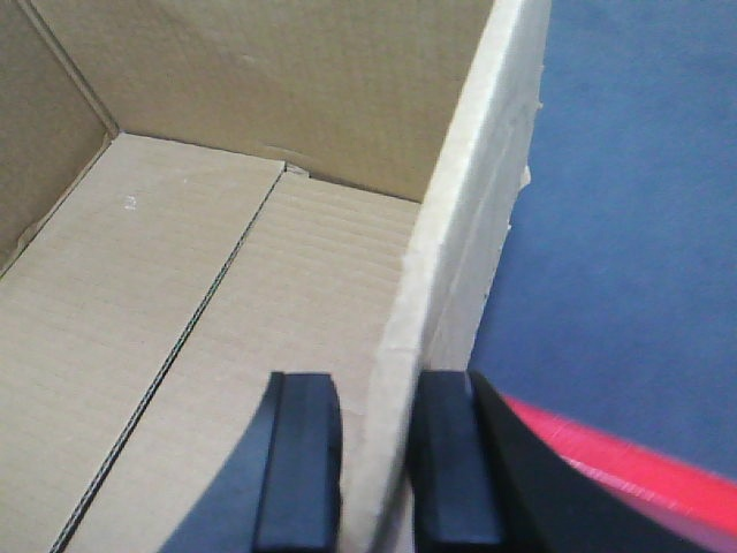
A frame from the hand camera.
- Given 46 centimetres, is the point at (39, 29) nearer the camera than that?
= yep
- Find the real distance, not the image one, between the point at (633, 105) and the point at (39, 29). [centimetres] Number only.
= 54.7
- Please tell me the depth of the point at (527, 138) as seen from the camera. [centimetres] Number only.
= 21.4
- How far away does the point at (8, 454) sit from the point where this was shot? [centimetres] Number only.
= 29.0
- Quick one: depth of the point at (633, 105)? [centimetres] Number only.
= 60.8
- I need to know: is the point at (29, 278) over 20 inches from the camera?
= nope
